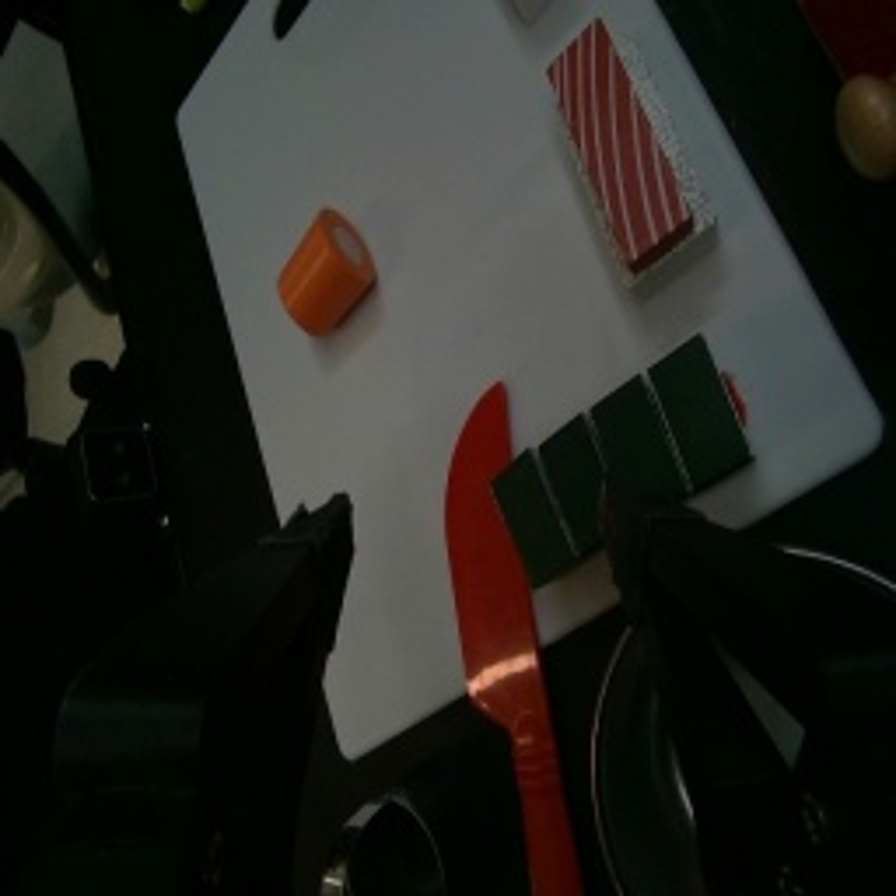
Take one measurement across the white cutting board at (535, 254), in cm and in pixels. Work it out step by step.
Real size ≈ 26.9 cm
Opposite edges: (252, 407), (733, 149)
Apparent size = sqrt((733 - 252)^2 + (407 - 149)^2) = 546 px
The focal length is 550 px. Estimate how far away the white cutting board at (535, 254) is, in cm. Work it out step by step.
Depth = focal length * real size / apparent size = 550 * 26.9 / 546 = 27.1 cm
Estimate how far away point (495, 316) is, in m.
0.254
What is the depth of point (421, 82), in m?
0.281
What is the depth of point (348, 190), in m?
0.302
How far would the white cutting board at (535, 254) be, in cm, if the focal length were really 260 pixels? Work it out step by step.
Depth = focal length * real size / apparent size = 260 * 26.9 / 546 = 12.8 cm
